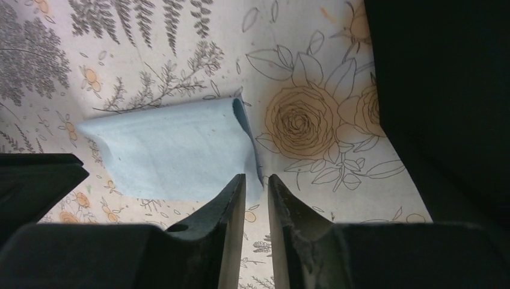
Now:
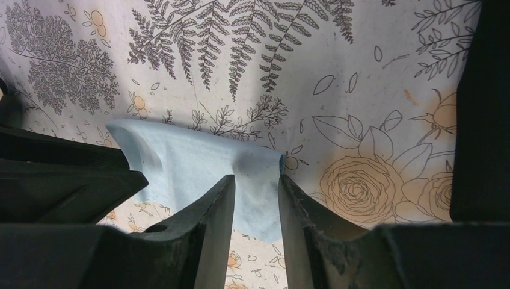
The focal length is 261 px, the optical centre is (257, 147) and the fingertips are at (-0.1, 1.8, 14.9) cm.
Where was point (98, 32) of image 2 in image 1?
[41, 9]
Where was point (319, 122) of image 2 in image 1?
[253, 59]
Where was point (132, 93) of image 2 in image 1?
[82, 67]
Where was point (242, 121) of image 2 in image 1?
[185, 74]
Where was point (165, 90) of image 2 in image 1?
[112, 57]
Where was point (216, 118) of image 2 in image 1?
[162, 76]
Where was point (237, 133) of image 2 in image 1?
[184, 87]
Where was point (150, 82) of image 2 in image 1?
[97, 52]
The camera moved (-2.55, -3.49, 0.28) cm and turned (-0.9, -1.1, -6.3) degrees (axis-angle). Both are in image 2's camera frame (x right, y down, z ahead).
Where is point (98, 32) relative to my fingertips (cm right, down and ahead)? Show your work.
In image 1: (41, 9)
Lens distortion: small
With the camera's turn undone = (41, 9) rotated by (0.9, 1.1, 6.3) degrees = (64, -17)
Parallax in y = -17 - 32 = -49 px
Pixels from centre = -17 - 147 = -164 px
Depth = (focal length * move down - pixels from centre * move ahead) / parallax = (261 * (-3.49) - (-164) * 0.28) / (-49) = (-910.89 - (-45.92)) / (-49) = -864.97 / (-49) = 17.7 cm
Right of the camera ≈ -10.9 cm
Down from the camera ≈ -7.9 cm
Offset = (right, down, depth) - fingertips = (-10.9, -7.9, 17.7) - (-0.1, 1.8, 14.9) = (-10.8, -9.7, 2.8) cm
Is that point where the fingertips would close? no
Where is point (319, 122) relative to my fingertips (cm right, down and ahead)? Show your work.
In image 1: (253, 59)
Lens distortion: small
With the camera's turn undone = (253, 59) rotated by (0.9, 1.1, 6.3) degrees = (268, 55)
Parallax in y = 55 - 122 = -67 px
Pixels from centre = 55 - 147 = -92 px
Depth = (focal length * move down - pixels from centre * move ahead) / parallax = (261 * (-3.49) - (-92) * 0.28) / (-67) = (-910.89 - (-25.76)) / (-67) = -885.13 / (-67) = 13.2 cm
Right of the camera = (x - centre x) * depth / focal length = (319 - 257) * 13.2 / 261 = 3.1 cm
Down from the camera = (y - centre y) * depth / focal length = (122 - 147) * 13.2 / 261 = -1.3 cm
Offset = (right, down, depth) - fingertips = (3.1, -1.3, 13.2) - (-0.1, 1.8, 14.9) = (3.2, -3.1, -1.7) cm
Is that point where the fingertips would close? no
